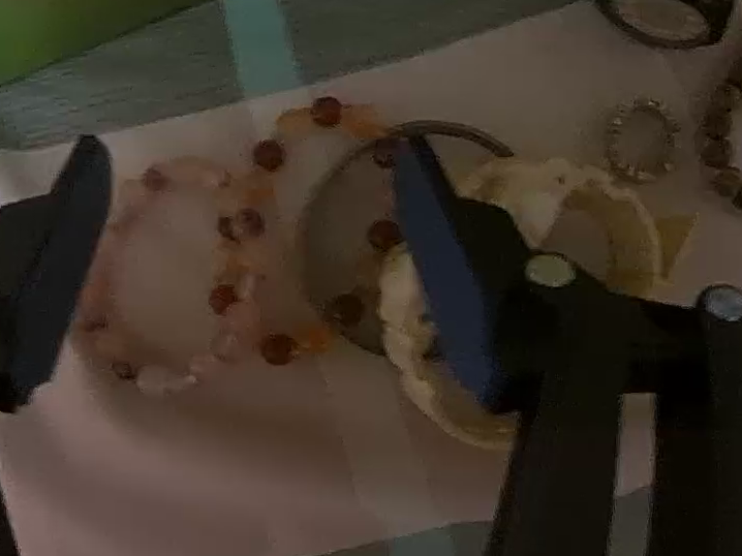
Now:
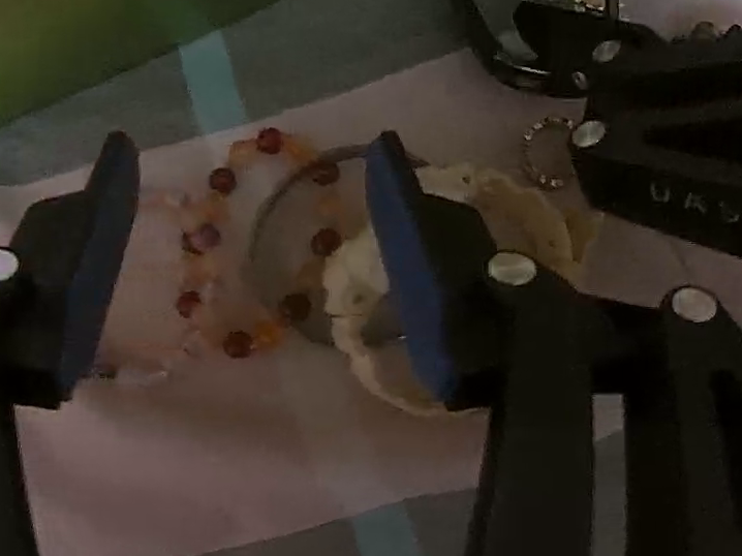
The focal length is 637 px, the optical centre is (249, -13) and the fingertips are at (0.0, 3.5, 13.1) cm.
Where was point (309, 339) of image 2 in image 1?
[359, 347]
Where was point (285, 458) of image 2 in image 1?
[326, 476]
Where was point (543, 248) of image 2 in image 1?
[626, 251]
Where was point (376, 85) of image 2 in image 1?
[456, 47]
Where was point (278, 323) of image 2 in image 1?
[325, 327]
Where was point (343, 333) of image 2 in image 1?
[399, 347]
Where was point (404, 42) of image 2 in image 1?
out of view
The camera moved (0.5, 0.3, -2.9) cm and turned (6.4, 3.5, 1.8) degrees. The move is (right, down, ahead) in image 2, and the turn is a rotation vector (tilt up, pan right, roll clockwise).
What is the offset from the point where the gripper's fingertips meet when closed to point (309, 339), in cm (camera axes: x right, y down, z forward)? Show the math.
Same point in image 1: (359, 347)
Lens distortion: noticeable, but triangulation still works here
With the camera's turn undone = (359, 347) rotated by (-6.4, -3.5, -1.8) degrees = (339, 440)
Parallax in y = 440 − 339 = 101 px
Pixels from centre = 440 − (-13) = 453 px
Depth = (focal length × move down − pixels from centre × move ahead) ÷ parallax = (637 × 0.3 − 453 × (-2.9)) ÷ 101 = (191.1 − (-1313.7)) ÷ 101 = 1504.8 ÷ 101 = 14.9 cm
Right of the camera ≈ 1.6 cm
Down from the camera ≈ 9.3 cm
Offset = (right, down, depth) − fingertips = (1.6, 9.3, 14.9) − (0.0, 3.5, 13.1) = (1.6, 5.8, 1.8) cm
Between the fingers? no
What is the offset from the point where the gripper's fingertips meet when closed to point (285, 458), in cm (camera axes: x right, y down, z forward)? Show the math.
Same point in image 1: (326, 476)
Lens distortion: too large to triangulate
Depth ≈ 12.9 cm
Right of the camera ≈ 0.9 cm
Down from the camera ≈ 12.0 cm
Offset = (right, down, depth) − fingertips = (0.9, 12.0, 12.9) − (0.0, 3.5, 13.1) = (0.9, 8.5, -0.2) cm
Between the fingers? no
